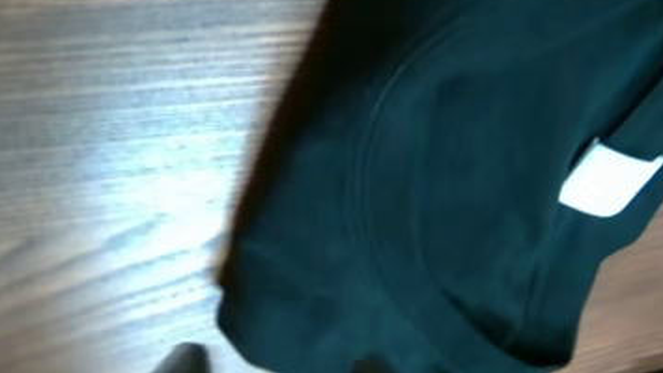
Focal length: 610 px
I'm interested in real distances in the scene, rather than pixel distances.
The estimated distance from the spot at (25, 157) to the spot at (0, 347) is 102 millimetres.
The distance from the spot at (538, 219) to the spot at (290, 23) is 115 millimetres.
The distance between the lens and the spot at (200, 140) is 232 millimetres.
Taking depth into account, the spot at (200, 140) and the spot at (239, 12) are 53 millimetres apart.
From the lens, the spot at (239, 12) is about 207 millimetres away.
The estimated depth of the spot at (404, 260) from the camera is 234 millimetres.
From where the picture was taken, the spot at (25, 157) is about 212 millimetres away.
